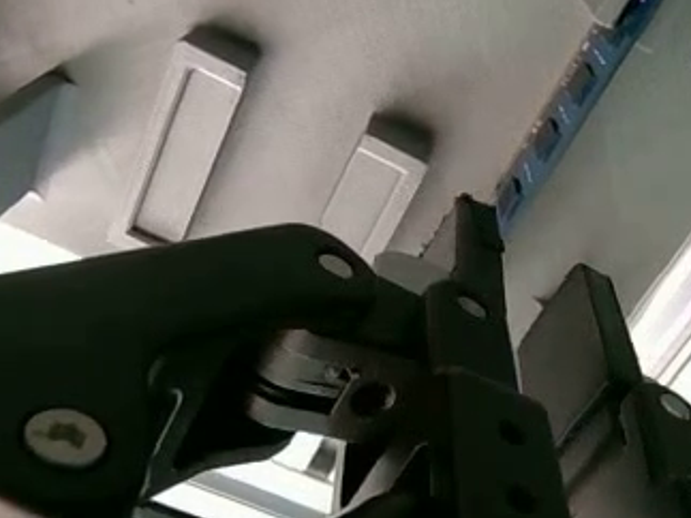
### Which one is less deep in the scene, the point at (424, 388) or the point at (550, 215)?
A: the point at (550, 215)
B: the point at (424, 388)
B

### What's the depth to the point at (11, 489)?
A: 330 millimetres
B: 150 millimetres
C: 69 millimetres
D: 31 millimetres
C

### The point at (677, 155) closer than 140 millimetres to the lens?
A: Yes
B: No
B

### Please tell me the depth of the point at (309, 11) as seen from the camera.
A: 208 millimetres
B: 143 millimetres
A

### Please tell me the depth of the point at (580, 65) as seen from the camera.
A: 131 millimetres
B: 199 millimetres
B

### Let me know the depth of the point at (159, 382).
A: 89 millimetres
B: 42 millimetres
A

